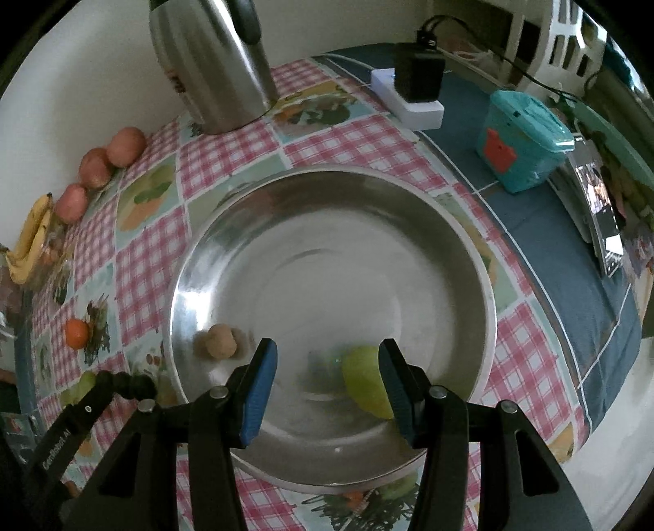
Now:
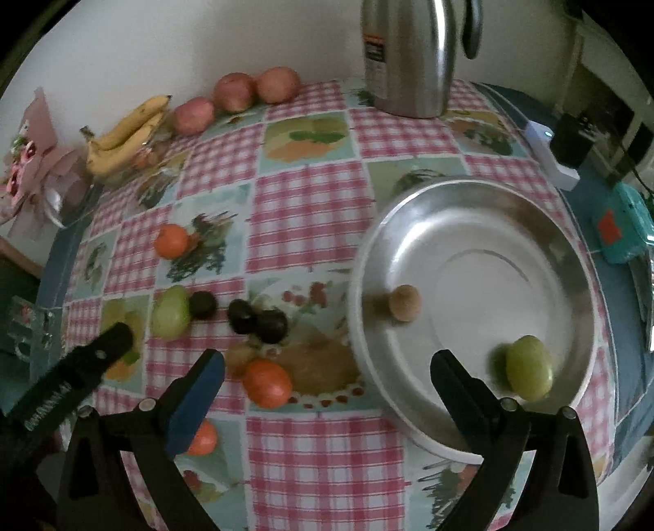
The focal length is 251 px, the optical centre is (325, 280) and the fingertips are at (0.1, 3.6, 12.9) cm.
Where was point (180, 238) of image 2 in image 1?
[80, 330]
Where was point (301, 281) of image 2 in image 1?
[154, 343]
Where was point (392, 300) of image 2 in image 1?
[206, 342]
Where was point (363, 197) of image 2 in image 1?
[185, 243]
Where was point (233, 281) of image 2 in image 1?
[118, 356]
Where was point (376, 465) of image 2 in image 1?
[257, 491]
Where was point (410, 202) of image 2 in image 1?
[204, 238]
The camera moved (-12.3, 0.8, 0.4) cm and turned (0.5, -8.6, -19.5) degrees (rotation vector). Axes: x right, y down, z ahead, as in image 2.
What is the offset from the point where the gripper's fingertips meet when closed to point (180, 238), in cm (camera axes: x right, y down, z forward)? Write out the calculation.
Match in image 1: (80, 330)
Lens distortion: too large to triangulate
Depth by eye: about 22.8 cm
Right of the camera: about -15.2 cm
Down from the camera: about -4.4 cm
Offset = (right, down, depth) - fingertips = (-15.2, -4.4, 22.8) - (0.1, 3.6, 12.9) = (-15.3, -8.0, 9.9) cm
Is that point where the fingertips would close? no
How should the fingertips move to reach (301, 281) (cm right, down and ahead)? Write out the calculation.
Match in image 1: (154, 343)
Lens distortion: too large to triangulate
Depth by eye: about 21.2 cm
Right of the camera = (x - centre x) * depth / focal length = (301 - 325) * 21.2 / 251 = -2.0 cm
Down from the camera = (y - centre y) * depth / focal length = (281 - 280) * 21.2 / 251 = 0.1 cm
Offset = (right, down, depth) - fingertips = (-2.0, 0.1, 21.2) - (0.1, 3.6, 12.9) = (-2.1, -3.5, 8.3) cm
Is that point where the fingertips would close? no
